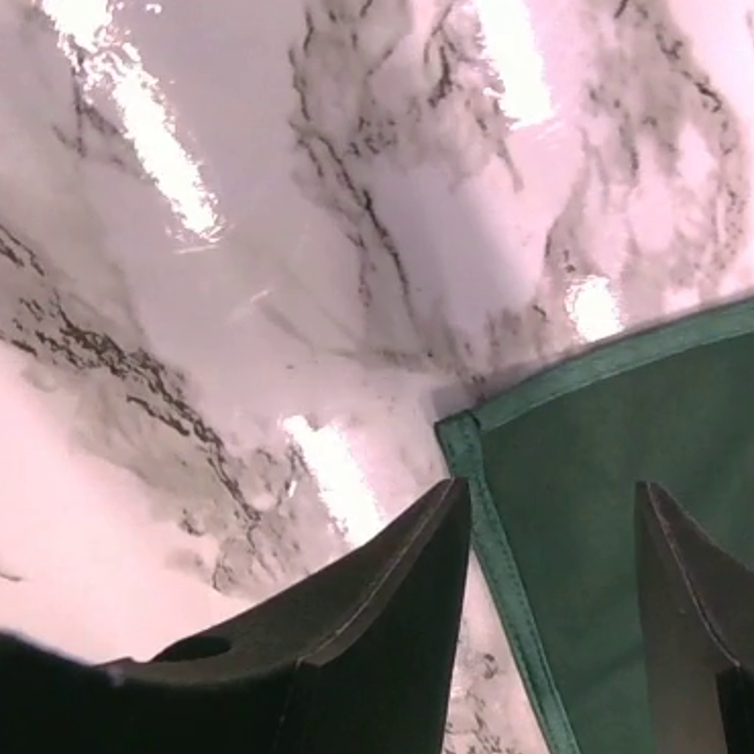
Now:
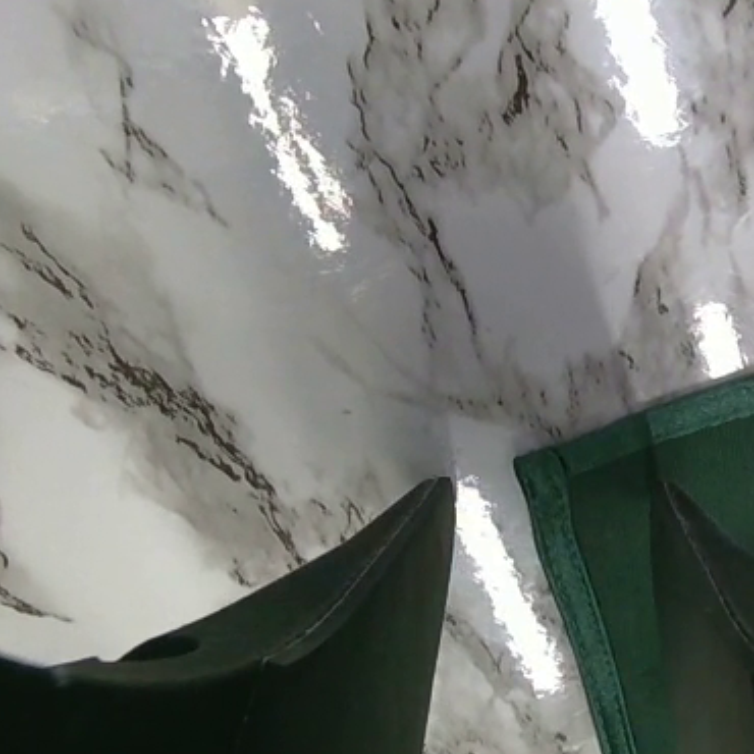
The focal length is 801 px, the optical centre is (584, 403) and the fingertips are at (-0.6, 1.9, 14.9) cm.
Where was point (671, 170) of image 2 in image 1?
[574, 147]
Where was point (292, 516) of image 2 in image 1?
[239, 466]
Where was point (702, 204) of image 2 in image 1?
[601, 177]
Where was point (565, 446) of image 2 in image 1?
[483, 402]
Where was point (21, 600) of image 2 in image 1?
out of view
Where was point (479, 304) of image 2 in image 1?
[410, 266]
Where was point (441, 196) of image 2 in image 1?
[375, 170]
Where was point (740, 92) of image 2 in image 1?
[631, 82]
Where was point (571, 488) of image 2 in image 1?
[485, 443]
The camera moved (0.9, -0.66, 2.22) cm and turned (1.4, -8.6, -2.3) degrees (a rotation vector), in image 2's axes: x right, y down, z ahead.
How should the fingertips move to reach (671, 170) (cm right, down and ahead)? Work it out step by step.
Match in image 1: (574, 147)
Lens distortion: small
Without the rotation = (574, 147) rotated by (-1.4, 8.6, 2.3) degrees = (705, 168)
Shift in x = 705 - 671 = 34 px
Pixels from centre = 705 - 584 = 121 px
Depth = (focal length · move right - pixels from centre · move ahead) / shift = (801 · 0.9 - 121 · 2.22) / 34 = (720.9 - 268.62) / 34 = 452.28 / 34 = 13.3 cm
Right of the camera = (x - centre x) · depth / focal length = (671 - 584) · 13.3 / 801 = 1.4 cm
Down from the camera = (y - centre y) · depth / focal length = (170 - 403) · 13.3 / 801 = -3.9 cm
Offset = (right, down, depth) - fingertips = (1.4, -3.9, 13.3) - (-0.6, 1.9, 14.9) = (2.0, -5.8, -1.6) cm
Between the fingers? no
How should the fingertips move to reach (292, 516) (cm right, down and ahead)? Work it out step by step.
Match in image 1: (239, 466)
Lens distortion: small
Without the rotation = (239, 466) rotated by (-1.4, 8.6, 2.3) degrees = (371, 471)
Shift in x = 371 - 292 = 79 px
Pixels from centre = 371 - 584 = -213 px
Depth = (focal length · move right - pixels from centre · move ahead) / shift = (801 · 0.9 - (-213) · 2.22) / 79 = (720.9 - (-472.86)) / 79 = 1193.76 / 79 = 15.1 cm
Right of the camera = (x - centre x) · depth / focal length = (292 - 584) · 15.1 / 801 = -5.5 cm
Down from the camera = (y - centre y) · depth / focal length = (516 - 403) · 15.1 / 801 = 2.1 cm
Offset = (right, down, depth) - fingertips = (-5.5, 2.1, 15.1) - (-0.6, 1.9, 14.9) = (-4.9, 0.2, 0.2) cm
Between the fingers? maybe
